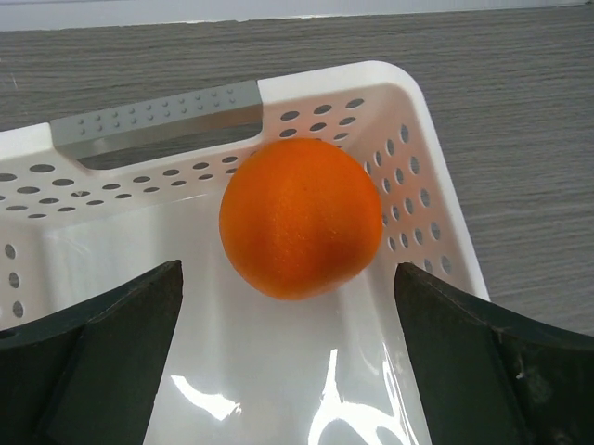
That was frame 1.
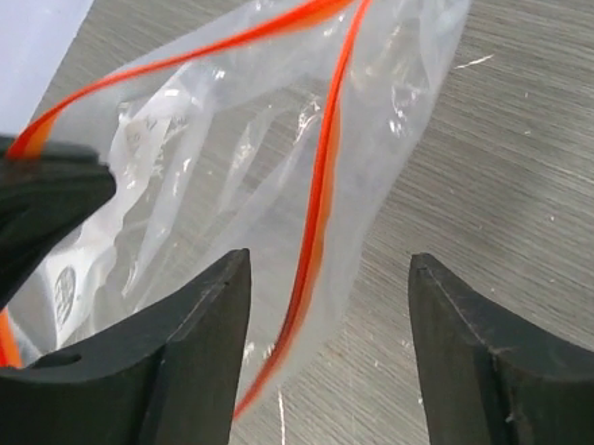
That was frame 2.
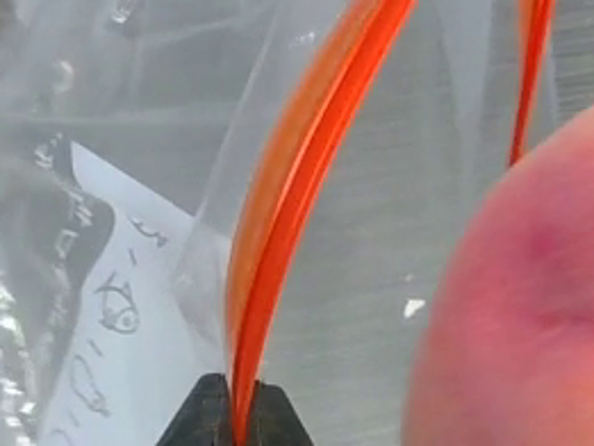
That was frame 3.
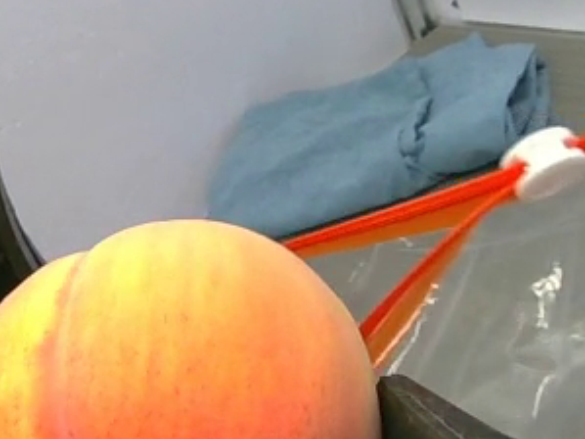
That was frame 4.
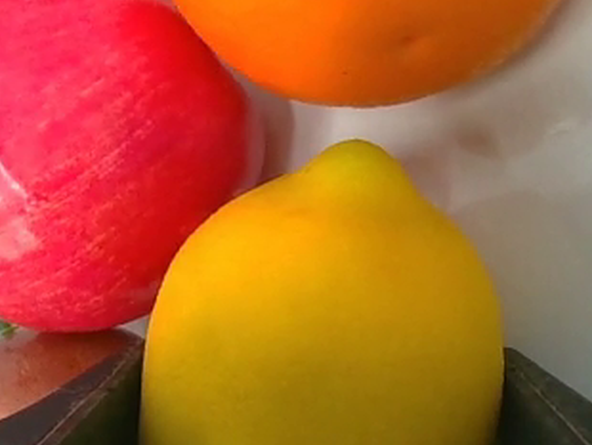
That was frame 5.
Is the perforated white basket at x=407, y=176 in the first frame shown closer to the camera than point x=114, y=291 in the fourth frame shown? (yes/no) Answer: no
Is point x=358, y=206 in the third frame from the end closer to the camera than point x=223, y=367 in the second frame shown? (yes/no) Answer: no
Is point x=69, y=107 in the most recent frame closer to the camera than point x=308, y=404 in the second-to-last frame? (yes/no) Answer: no
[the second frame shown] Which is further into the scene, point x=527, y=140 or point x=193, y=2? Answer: point x=193, y=2
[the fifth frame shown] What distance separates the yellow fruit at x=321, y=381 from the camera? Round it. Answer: 10 centimeters
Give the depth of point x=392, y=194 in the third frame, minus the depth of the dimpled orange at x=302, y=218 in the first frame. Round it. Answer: 24 centimeters
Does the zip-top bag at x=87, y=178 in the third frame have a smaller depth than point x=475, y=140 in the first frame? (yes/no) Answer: no
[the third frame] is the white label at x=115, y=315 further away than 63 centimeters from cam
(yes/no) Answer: no
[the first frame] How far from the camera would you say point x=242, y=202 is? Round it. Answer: 15 centimeters
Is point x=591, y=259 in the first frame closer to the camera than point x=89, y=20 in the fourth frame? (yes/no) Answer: yes
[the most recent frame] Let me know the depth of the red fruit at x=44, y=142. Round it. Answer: 14 centimeters
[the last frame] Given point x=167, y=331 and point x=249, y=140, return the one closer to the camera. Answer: point x=167, y=331
